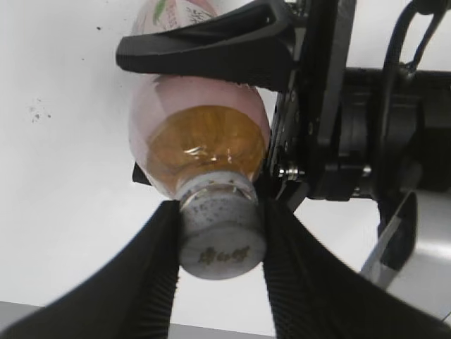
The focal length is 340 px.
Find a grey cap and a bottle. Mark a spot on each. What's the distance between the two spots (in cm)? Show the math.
Grey cap: pixel (223, 245), depth ≈ 10.6 cm
Bottle: pixel (199, 130), depth ≈ 12.8 cm
Offset in the image plane ≈ 3.8 cm
Depth offset = 12.8 - 10.6 = 2.2 cm
Total distance = √(offset in the image plane² + depth offset²) = √(3.8² + 2.2²) = 4.4 cm
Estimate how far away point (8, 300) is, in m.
0.44
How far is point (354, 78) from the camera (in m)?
0.15
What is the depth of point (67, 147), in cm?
32.8
